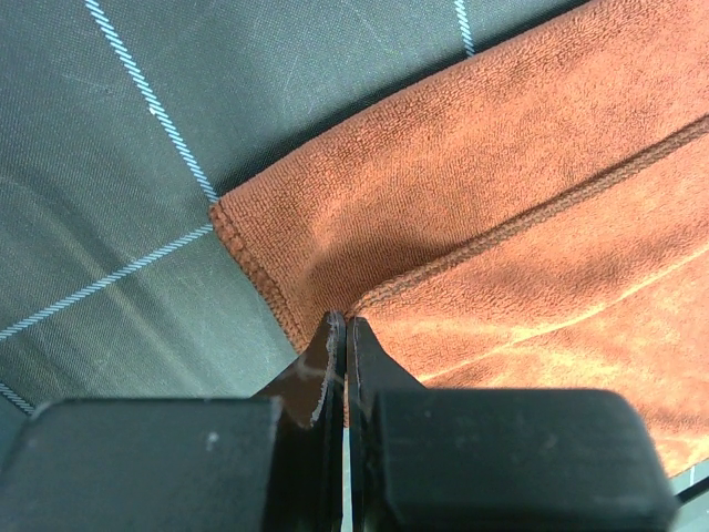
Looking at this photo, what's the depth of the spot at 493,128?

Approximately 16.2 cm

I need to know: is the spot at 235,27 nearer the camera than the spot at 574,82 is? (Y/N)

Y

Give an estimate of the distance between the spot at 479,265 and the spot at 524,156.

Approximately 4.7 cm

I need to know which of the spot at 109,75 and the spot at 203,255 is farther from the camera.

The spot at 203,255

